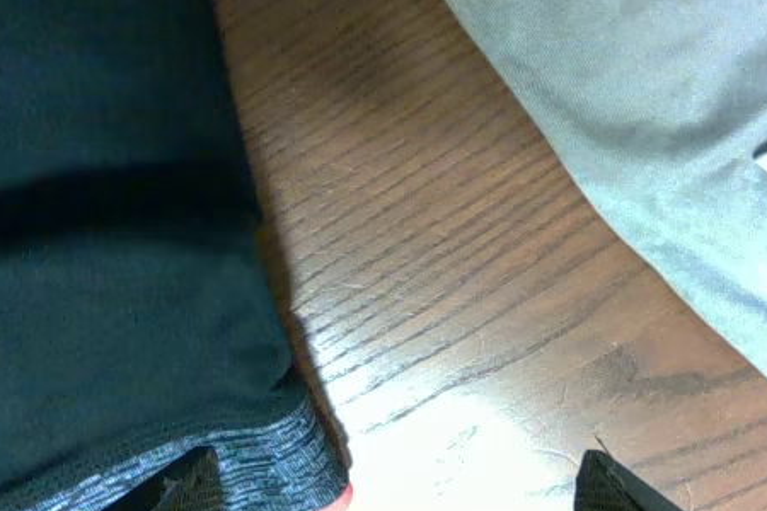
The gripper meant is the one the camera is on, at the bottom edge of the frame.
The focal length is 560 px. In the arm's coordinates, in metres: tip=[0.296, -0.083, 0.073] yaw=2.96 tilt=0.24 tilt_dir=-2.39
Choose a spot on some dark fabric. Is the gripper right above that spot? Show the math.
Dark fabric: pixel (72, 341)
Where the gripper would land: (361, 336)
Gap right in the image ~ -0.086 m
Gap up in the image ~ 0.003 m
Image right, in the arm's axes = (cos(yaw), sin(yaw)) = (cos(2.96), sin(2.96)) = (-0.984, 0.181)
Image up, in the arm's axes = (-sin(yaw), cos(yaw)) = (-0.181, -0.984)
Move = gap right * image right + gap up * image up = -0.086 * (-0.984, 0.181) + 0.003 * (-0.181, -0.984) = (0.084, -0.019) m
New position = tip + move = (0.296, -0.083) + (0.084, -0.019) = (0.380, -0.102) m
Length of the move = sqrt(0.084**2 + (-0.019)**2) = 0.086 m
Lined up (within 0.02 m)? 0.086 >= 0.02, so no
